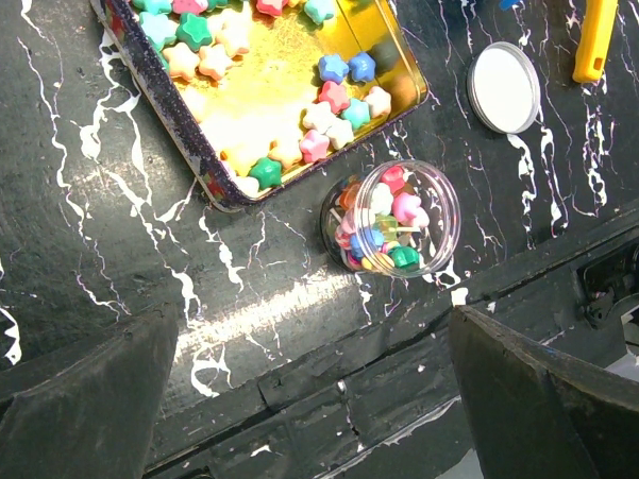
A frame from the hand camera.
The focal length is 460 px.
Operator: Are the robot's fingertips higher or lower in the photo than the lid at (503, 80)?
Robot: Lower
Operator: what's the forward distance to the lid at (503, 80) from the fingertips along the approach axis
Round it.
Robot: 13 in
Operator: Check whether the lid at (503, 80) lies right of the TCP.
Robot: Yes
